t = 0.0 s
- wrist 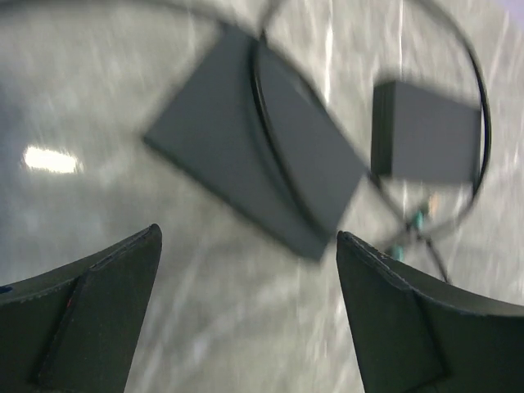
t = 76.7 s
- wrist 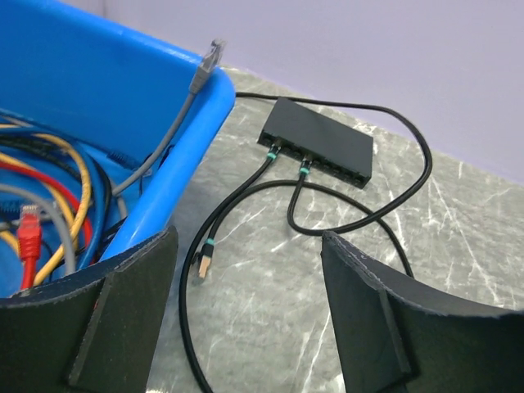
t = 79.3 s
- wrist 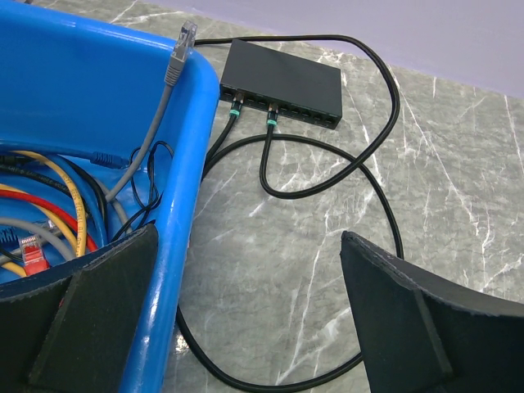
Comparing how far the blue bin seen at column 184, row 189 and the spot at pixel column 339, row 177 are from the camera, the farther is the spot at pixel column 339, row 177.
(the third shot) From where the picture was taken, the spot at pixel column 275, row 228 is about 0.33 metres away.
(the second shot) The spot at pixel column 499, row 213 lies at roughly 0.51 metres from the camera.
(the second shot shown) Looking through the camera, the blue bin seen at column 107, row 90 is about 0.27 metres away.
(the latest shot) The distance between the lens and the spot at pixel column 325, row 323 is 0.29 metres.
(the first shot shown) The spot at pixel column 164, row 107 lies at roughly 0.18 metres from the camera.
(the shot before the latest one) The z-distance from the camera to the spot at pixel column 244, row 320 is 0.27 metres.
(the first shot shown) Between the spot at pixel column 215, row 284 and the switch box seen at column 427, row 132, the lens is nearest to the spot at pixel column 215, row 284.
